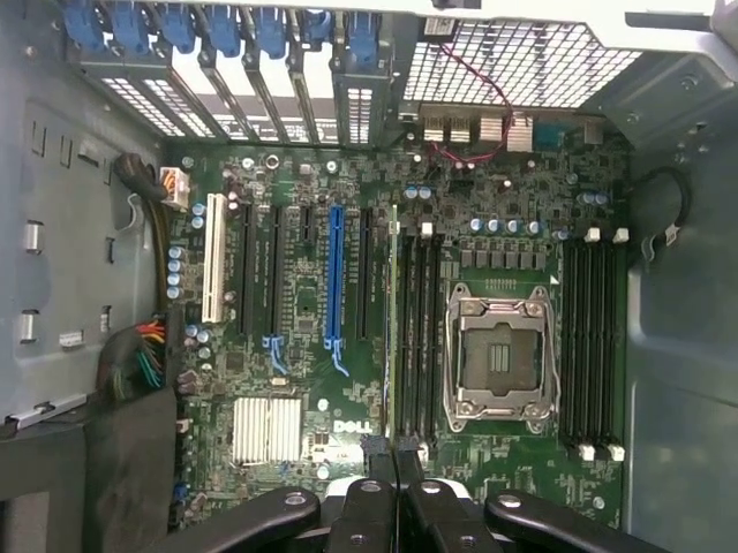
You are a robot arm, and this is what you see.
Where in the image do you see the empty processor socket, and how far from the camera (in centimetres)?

499,356, 31.8 cm

